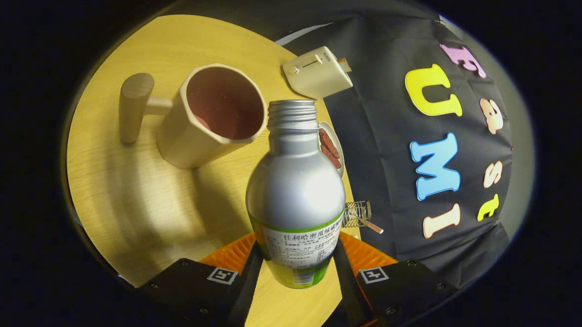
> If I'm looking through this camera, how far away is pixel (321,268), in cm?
The depth is 10.6 centimeters.
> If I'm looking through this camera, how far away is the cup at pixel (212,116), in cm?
The depth is 19.7 centimeters.
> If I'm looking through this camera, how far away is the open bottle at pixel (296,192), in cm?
The depth is 7.7 centimeters.
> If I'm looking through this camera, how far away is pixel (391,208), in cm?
The depth is 63.8 centimeters.
